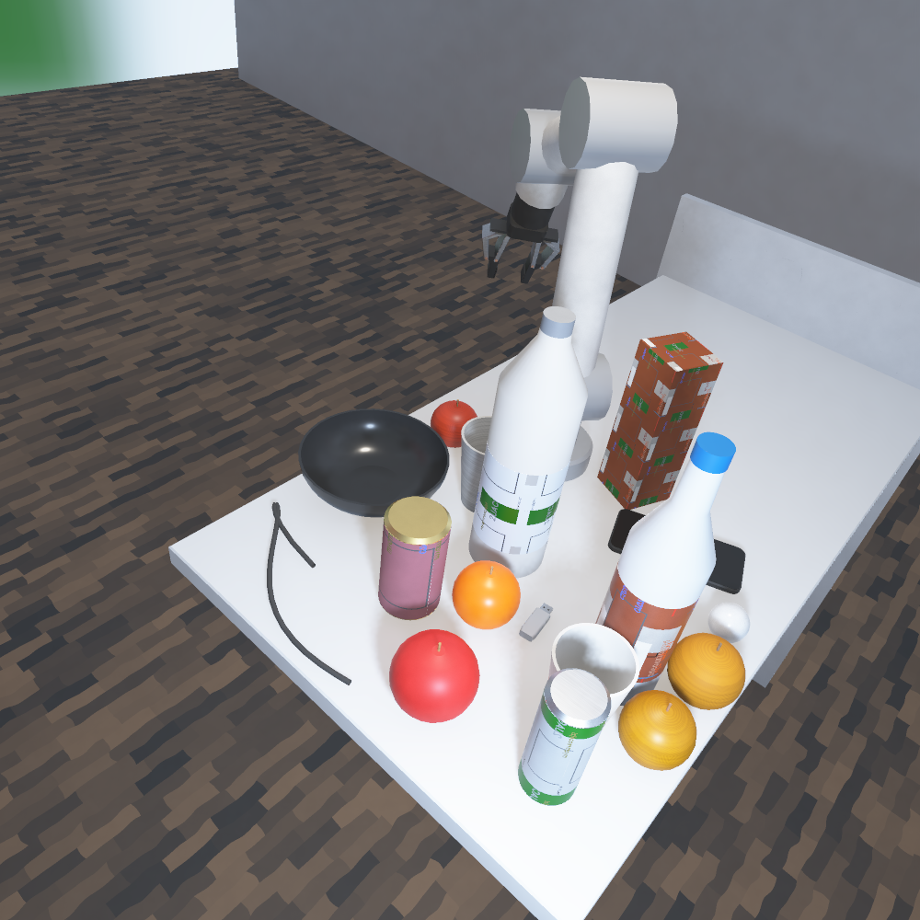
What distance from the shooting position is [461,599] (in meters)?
0.767

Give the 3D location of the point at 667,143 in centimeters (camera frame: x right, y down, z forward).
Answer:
(20.7, -31.6, 76.3)

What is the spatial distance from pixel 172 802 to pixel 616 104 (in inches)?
54.81

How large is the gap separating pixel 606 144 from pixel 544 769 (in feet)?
1.914

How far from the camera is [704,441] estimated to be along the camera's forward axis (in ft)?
1.919

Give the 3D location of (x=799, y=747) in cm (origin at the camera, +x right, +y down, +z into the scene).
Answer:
(75.0, 63.4, 168.2)

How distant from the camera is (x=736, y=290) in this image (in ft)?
4.678

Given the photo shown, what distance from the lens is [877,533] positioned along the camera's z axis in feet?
7.437

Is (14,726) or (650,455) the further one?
(14,726)

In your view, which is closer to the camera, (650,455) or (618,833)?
(618,833)

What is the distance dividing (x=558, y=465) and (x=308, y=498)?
1.060 feet

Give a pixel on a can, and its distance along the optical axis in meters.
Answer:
(413, 557), 0.729 meters

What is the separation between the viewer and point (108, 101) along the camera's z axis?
4.354 metres

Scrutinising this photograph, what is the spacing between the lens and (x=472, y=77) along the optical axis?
3.588 metres

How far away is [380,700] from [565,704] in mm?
209

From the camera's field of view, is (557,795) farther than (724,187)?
No

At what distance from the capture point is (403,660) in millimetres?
680

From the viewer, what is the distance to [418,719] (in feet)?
2.263
